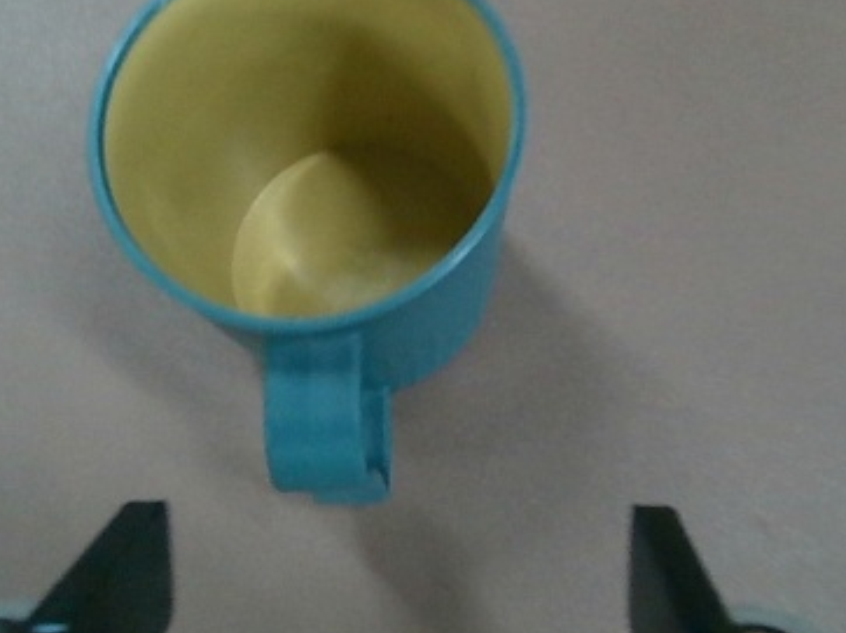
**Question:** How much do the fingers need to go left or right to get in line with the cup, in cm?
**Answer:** 2.8cm left

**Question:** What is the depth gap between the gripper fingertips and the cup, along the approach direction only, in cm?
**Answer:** about 8.4cm

